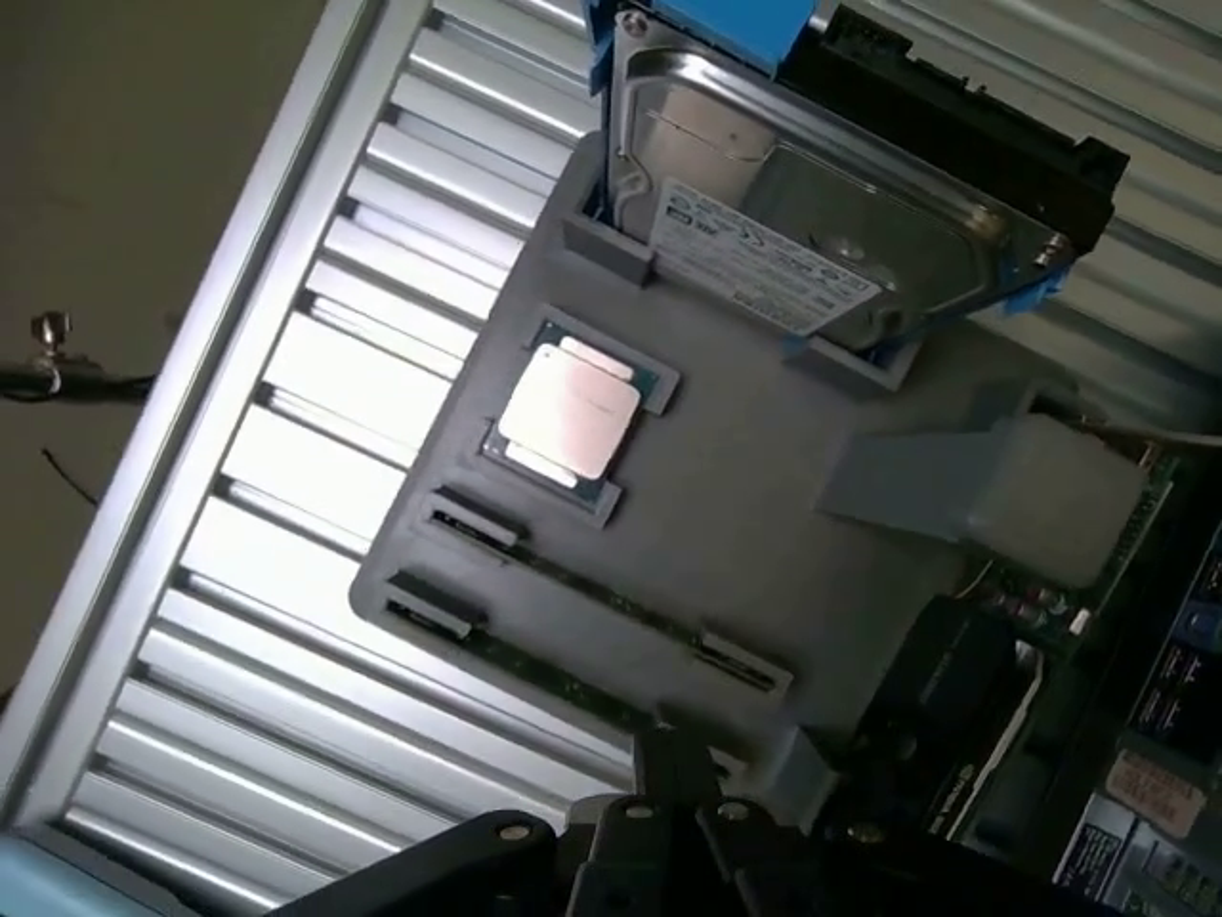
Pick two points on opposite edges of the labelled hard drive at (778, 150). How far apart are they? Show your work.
Actual size ~ 10.1 cm
Opposite edges: (613, 71), (1047, 281)
Size in the image = sqrt((1047 - 613)**2 + (281 - 71)**2) = 482 px
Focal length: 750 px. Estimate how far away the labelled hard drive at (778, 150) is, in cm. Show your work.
Distance = focal length * actual size / size in the image = 750 * 10.1 / 482 = 15.7 cm
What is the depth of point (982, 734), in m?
0.216
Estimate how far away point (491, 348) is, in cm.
28.6
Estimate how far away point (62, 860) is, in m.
0.267
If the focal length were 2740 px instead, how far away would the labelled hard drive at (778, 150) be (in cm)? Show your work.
Distance = focal length * actual size / size in the image = 2740 * 10.1 / 482 = 57.4 cm
